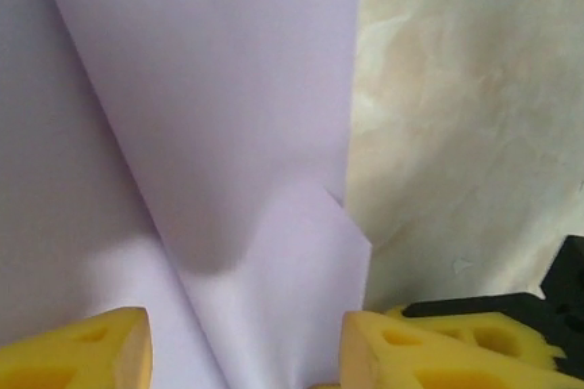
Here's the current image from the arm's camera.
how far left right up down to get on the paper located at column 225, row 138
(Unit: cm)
Left: 0.4 centimetres / up: 2.5 centimetres

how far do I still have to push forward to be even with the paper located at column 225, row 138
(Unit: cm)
Roughly 2.9 centimetres

